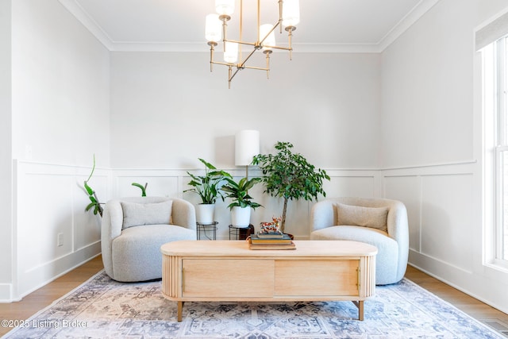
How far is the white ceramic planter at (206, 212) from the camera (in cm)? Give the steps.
Opposite edges: (205, 203), (205, 224)
Physical size ≈ 26.7 cm
Size in pixels = 224 - 203 = 21 px
Focal length ≈ 310 px
Depth = focal length × physical size / size in pixels = 310 × 26.7 / 21 = 394.1 cm
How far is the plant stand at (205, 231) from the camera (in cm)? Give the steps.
Opposite edges: (196, 229), (217, 229)
Physical size ≈ 28.5 cm
Size in pixels = 217 - 196 = 21 px
Depth = focal length × physical size / size in pixels = 310 × 28.5 / 21 = 420.7 cm
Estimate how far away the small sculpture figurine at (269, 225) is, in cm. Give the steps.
Opposite edges: (259, 225), (280, 225)
Physical size ≈ 15.7 cm
Size in pixels = 280 - 259 = 21 px
Depth = focal length × physical size / size in pixels = 310 × 15.7 / 21 = 231.8 cm
